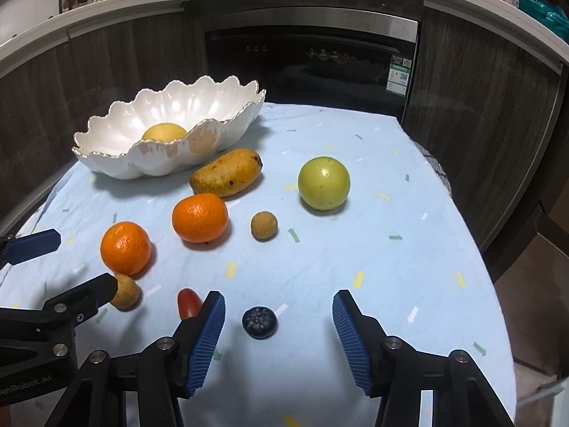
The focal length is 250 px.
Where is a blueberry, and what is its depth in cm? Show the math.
Position in the image: (259, 322)
Edge pixels: (245, 331), (275, 314)
Size in the image = sqrt((275 - 245)**2 + (331 - 314)**2) = 34 px
True size ~ 2.1 cm
Depth = focal length * true size / size in the image = 250 * 2.1 / 34 = 15.4 cm
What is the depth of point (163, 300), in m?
0.161
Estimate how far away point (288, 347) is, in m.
0.140
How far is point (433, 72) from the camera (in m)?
0.323
